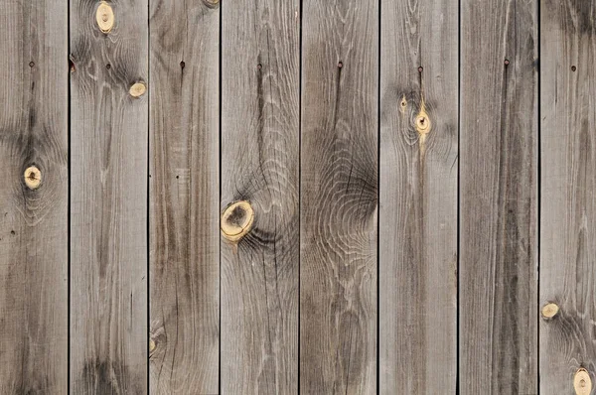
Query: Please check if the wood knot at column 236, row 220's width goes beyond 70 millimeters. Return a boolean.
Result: false
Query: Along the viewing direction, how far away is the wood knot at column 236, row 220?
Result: 119.8 centimeters
